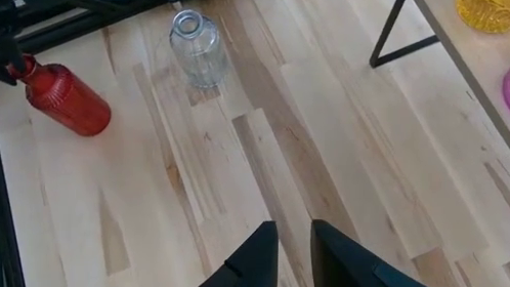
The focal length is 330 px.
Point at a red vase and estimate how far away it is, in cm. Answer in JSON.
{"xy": [58, 94], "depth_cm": 36.9}
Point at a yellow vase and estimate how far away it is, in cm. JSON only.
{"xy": [494, 12], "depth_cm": 26.8}
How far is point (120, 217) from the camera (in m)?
0.423
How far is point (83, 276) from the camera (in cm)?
40.8
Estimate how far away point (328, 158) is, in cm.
42.3
